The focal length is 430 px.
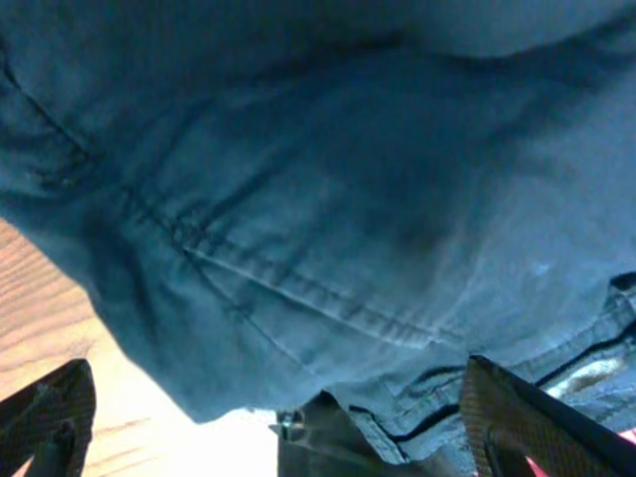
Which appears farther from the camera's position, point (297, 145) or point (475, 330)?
point (475, 330)

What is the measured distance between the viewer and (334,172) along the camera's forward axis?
105 mm

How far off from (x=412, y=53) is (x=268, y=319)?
8.5cm

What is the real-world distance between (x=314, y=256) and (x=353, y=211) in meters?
0.014

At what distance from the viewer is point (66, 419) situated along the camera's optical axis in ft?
0.263

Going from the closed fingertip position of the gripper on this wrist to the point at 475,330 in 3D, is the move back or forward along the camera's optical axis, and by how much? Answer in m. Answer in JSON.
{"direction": "forward", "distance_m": 0.070}

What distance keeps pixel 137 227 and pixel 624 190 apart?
6.00 inches

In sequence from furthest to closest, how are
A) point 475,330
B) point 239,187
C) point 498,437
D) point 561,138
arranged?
point 475,330
point 561,138
point 239,187
point 498,437

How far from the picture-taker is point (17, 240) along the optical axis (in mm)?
211

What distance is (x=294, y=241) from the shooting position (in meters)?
0.102

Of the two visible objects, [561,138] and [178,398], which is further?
[561,138]

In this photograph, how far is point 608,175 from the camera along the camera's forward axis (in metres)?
0.142

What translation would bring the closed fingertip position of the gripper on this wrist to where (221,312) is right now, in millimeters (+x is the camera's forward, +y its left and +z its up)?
(6, 13, 17)

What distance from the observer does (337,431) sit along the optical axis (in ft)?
0.764

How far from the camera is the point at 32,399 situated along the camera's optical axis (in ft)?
0.228

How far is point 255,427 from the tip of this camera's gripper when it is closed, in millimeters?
185

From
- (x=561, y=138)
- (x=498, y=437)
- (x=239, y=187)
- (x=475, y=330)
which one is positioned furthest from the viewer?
(x=475, y=330)

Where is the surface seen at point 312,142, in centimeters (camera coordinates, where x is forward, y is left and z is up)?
(10.6, 0.2, 2.4)

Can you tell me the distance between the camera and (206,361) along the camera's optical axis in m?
0.102

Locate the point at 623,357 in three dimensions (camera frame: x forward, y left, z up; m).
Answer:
(0.190, -0.125, -0.049)

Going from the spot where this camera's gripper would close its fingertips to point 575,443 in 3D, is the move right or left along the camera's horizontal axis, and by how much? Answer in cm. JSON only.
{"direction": "right", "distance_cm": 4.7}

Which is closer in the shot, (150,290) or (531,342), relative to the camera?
(150,290)

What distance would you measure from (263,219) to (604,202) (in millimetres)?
115

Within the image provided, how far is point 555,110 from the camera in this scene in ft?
0.405

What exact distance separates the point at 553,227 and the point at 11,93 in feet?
0.505

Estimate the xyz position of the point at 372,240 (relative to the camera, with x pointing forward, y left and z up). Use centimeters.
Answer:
(10.5, -1.3, 0.0)
